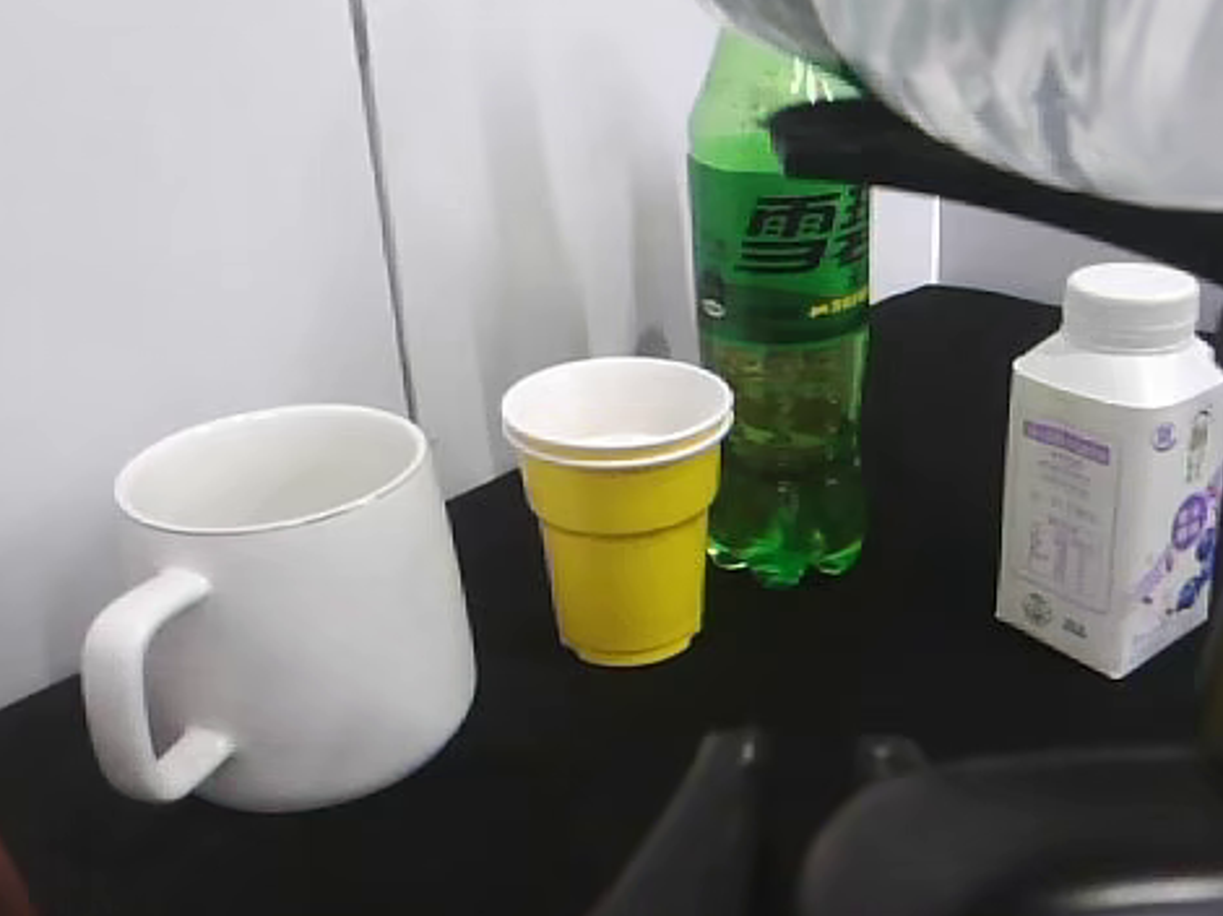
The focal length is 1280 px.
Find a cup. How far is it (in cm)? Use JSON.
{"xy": [284, 670], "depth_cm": 33.9}
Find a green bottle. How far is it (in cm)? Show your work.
Position in the image: (781, 248)
Edges: (698, 308), (867, 308)
Span in pixels = 867 - 698 = 169 px
Actual span ~ 5.9 cm
Distance from the camera = focal length * actual span / span in pixels = 1280 * 5.9 / 169 = 44.7 cm
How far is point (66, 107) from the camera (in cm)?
37.9
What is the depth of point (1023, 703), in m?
0.40
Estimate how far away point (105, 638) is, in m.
0.31
